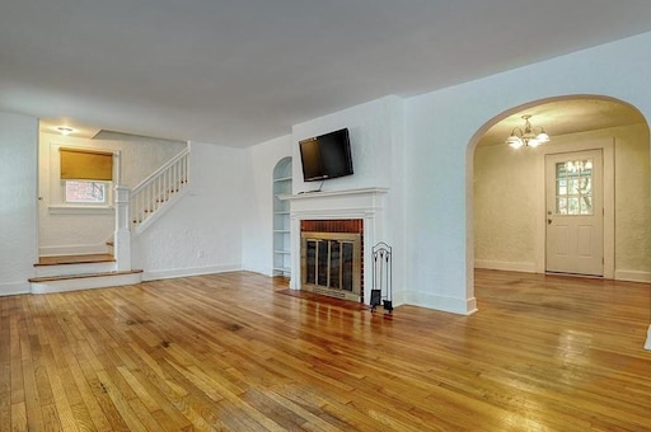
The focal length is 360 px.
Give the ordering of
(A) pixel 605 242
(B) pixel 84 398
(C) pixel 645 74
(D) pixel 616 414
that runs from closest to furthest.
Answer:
(D) pixel 616 414 < (B) pixel 84 398 < (C) pixel 645 74 < (A) pixel 605 242

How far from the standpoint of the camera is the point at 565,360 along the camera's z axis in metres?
2.60

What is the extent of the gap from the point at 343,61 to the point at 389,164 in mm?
1418

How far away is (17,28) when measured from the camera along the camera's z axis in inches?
112

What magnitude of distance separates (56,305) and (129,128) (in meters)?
2.94

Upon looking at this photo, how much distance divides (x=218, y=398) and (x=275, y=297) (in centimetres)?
271

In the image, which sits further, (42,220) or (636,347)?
(42,220)

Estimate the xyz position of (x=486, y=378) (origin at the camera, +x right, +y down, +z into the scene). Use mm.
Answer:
(1081, 1084, 2342)

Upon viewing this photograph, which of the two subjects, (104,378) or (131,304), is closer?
(104,378)

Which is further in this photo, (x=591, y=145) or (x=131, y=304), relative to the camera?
(x=591, y=145)

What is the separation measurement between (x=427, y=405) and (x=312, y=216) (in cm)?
344

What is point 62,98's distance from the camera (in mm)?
4535

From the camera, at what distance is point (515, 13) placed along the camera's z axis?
8.15 ft

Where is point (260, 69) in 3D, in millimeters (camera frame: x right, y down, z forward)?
(-639, -1454, 3557)

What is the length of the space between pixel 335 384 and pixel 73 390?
5.40ft

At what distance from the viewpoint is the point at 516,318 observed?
3686mm

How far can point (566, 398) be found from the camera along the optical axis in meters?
2.05

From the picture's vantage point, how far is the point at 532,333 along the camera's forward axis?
3.20 meters

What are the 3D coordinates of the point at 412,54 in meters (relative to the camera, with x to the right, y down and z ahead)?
(0.79, -1.46, 3.15)

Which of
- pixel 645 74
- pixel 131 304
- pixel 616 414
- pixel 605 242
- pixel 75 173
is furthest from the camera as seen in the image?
pixel 75 173

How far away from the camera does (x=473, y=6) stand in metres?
2.42

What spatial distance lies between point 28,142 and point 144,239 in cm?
212

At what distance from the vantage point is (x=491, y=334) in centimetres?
320
